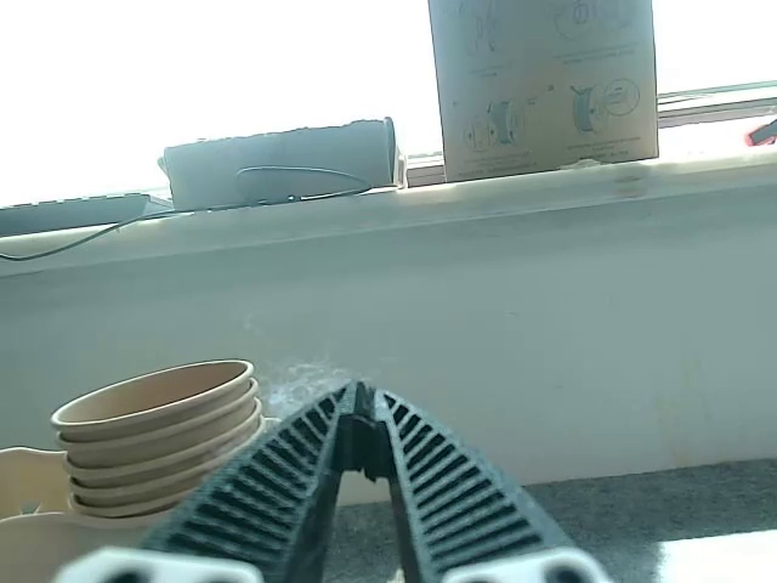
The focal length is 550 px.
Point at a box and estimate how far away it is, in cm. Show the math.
Pixel: (540, 84)
Edge pixels: (438, 91), (656, 71)
Apparent size = √((656 − 438)² + (91 − 71)²) = 219 px
True size ≈ 18.0 cm
Depth = focal length × true size / apparent size = 550 × 18.0 / 219 = 45.2 cm
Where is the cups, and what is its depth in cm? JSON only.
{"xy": [158, 437], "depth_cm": 18.6}
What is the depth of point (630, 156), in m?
0.471
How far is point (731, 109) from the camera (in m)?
0.730
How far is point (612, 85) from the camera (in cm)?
46.2
